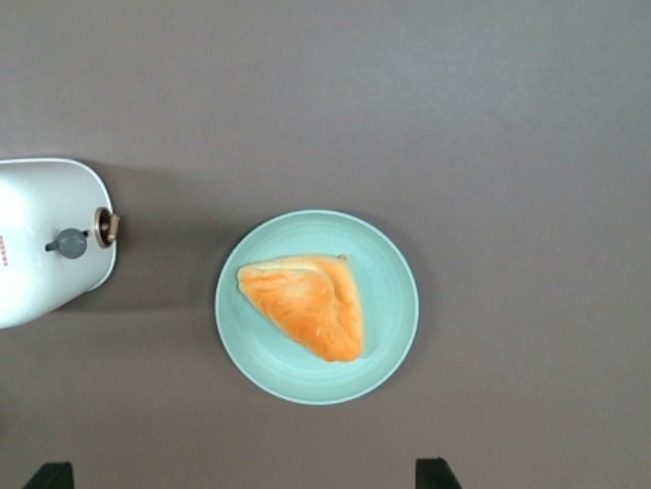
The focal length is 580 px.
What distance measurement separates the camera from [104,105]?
0.56 metres

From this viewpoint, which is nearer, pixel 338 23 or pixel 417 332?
pixel 338 23

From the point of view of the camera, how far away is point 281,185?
0.57m

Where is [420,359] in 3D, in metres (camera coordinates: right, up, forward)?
(0.097, -0.118, 0.598)

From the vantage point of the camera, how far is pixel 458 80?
0.55m

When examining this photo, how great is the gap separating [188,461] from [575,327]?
0.43 meters

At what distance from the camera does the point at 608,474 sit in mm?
616

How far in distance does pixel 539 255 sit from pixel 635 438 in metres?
0.22

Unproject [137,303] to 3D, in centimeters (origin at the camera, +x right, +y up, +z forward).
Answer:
(-19.8, -6.2, 59.3)

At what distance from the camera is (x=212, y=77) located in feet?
1.81

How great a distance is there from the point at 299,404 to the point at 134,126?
0.33 metres

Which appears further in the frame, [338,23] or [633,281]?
[633,281]

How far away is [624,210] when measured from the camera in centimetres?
56.9

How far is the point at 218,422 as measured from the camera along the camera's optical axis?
61.5 cm

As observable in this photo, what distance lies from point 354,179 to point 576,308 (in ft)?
0.83

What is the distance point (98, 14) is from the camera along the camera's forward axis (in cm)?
54.4

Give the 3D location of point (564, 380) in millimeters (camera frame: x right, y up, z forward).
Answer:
(242, -139, 599)

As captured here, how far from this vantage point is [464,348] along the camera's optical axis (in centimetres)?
59.5

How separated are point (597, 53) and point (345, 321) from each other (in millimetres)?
339

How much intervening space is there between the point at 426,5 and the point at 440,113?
9.8cm
